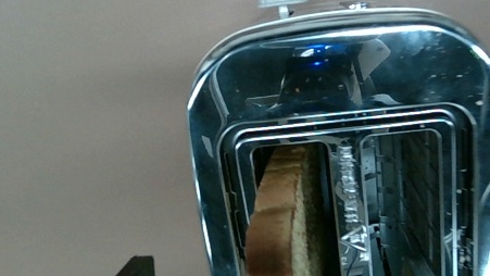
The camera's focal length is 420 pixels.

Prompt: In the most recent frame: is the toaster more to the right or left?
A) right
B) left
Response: A

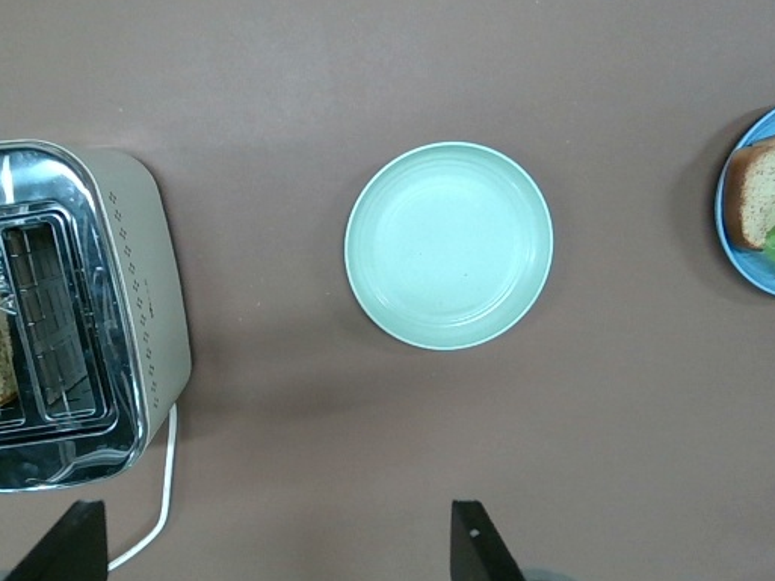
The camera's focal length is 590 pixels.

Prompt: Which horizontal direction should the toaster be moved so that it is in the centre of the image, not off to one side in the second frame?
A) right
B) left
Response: A

